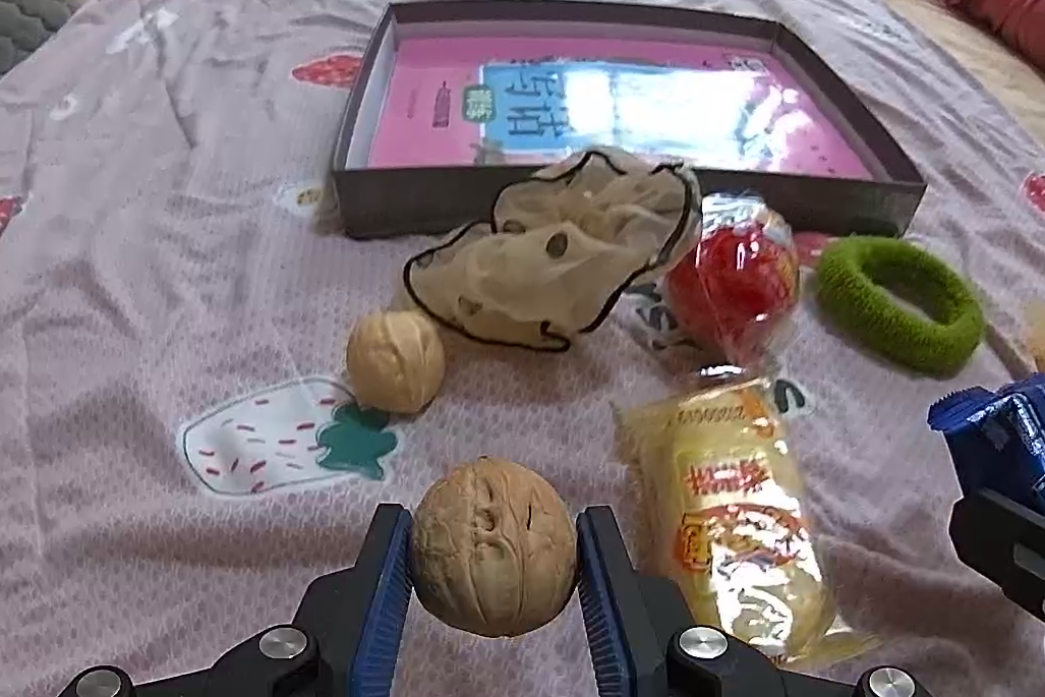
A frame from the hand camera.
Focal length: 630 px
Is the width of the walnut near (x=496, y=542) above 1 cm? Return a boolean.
True
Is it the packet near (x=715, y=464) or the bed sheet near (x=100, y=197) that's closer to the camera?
Looking at the packet near (x=715, y=464) and the bed sheet near (x=100, y=197), the camera sits closer to the packet.
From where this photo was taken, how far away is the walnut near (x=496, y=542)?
In this image, the depth of the walnut near (x=496, y=542) is roughly 10.5 cm.
